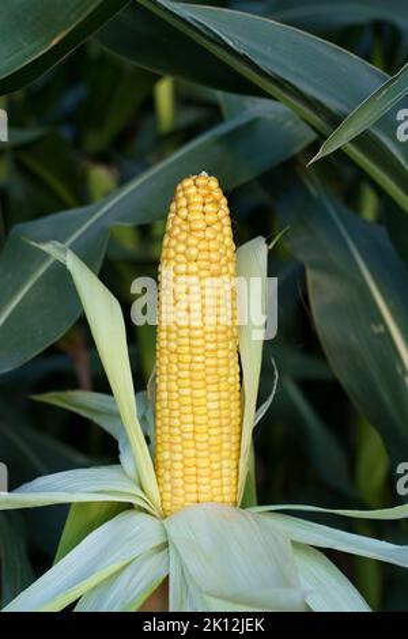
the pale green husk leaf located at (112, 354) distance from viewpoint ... 857 mm
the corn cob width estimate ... 45 mm
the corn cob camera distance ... 851 mm
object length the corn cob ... 184 mm
